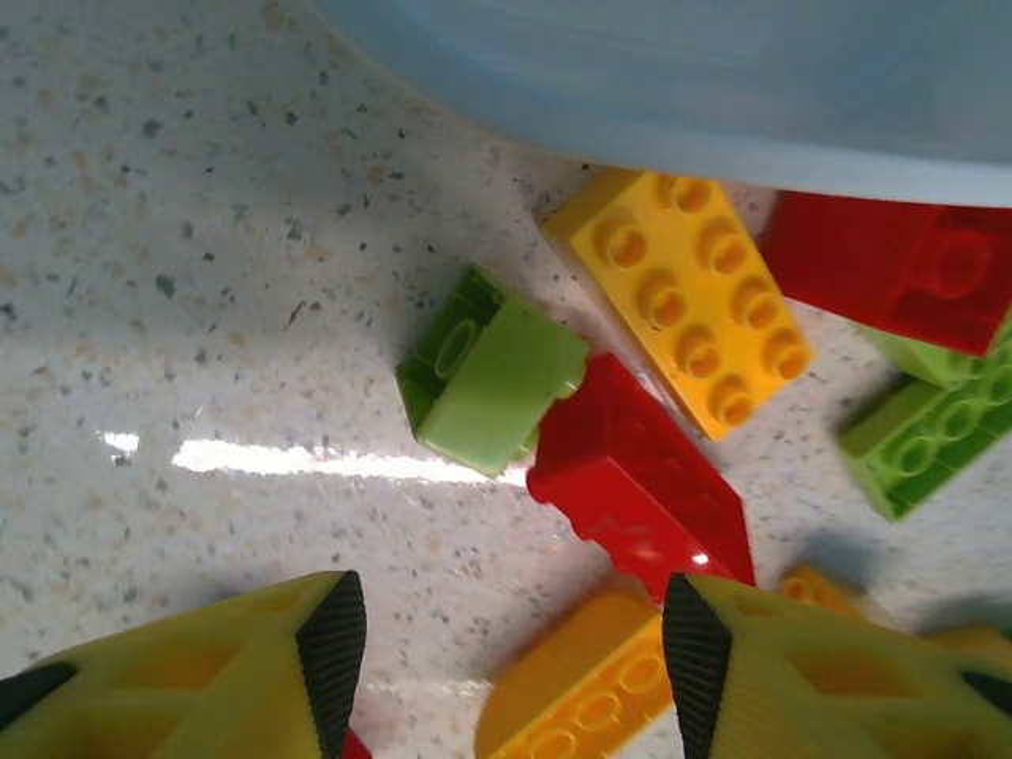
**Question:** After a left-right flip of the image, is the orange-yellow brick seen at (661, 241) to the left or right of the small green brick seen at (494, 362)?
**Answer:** left

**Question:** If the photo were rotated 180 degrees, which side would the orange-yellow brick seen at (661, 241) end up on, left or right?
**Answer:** left

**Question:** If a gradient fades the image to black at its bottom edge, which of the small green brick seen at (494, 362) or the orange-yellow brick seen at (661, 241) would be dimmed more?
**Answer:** the small green brick

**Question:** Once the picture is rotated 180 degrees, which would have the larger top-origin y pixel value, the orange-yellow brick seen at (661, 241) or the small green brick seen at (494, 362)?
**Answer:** the orange-yellow brick

